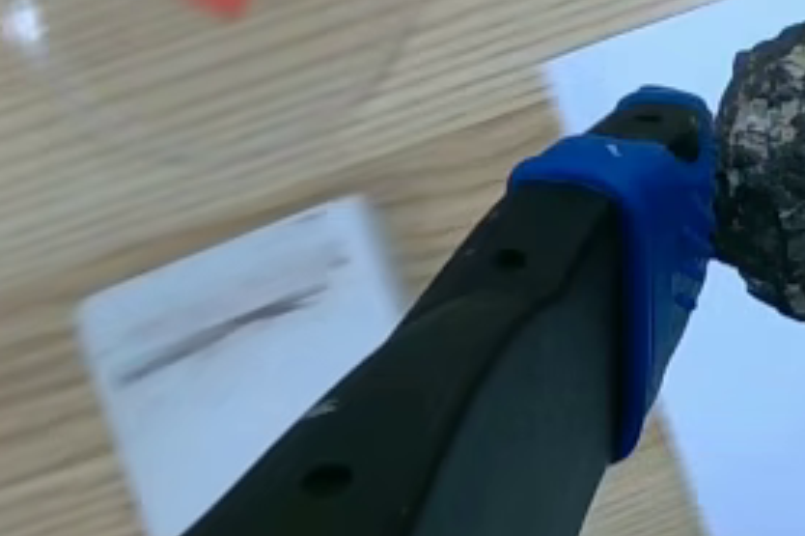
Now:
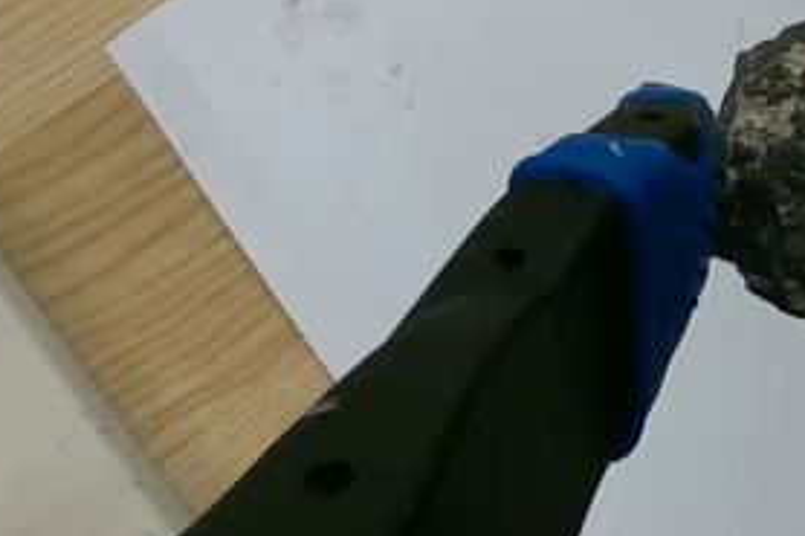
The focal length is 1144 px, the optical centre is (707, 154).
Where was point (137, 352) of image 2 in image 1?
hidden
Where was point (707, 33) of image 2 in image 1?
out of view
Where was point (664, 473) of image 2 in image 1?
out of view
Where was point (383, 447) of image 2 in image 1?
on the gripper
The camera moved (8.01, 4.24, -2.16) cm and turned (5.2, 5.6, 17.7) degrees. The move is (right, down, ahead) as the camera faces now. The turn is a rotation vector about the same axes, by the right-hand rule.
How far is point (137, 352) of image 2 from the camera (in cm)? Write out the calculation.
Same point in image 1: hidden, so can't triangulate
Depth ~ 24.6 cm
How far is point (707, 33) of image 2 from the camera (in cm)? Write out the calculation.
Same point in image 1: out of view, so can't triangulate
Depth ~ 26.9 cm
